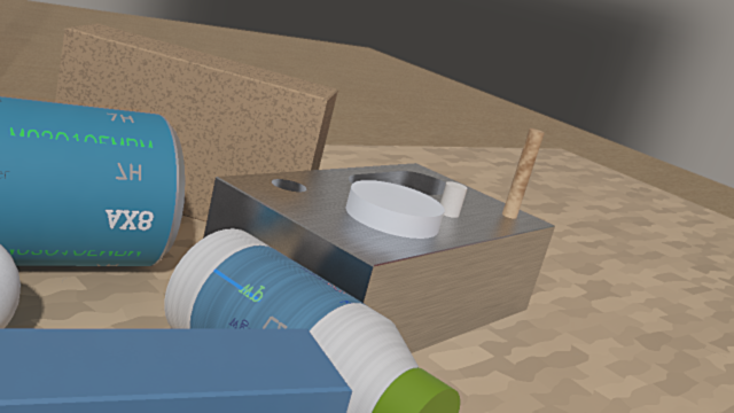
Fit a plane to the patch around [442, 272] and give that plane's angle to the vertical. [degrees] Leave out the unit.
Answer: 0
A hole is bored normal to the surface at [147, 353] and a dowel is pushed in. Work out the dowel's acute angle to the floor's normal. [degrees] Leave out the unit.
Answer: 0
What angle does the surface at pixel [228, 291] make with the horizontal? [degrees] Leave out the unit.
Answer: 55
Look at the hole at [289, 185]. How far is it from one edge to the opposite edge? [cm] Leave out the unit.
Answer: 1.6
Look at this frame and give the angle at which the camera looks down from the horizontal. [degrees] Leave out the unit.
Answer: 17
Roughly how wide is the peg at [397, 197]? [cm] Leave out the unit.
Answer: 4.1
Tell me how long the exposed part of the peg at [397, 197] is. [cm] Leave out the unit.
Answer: 1.0
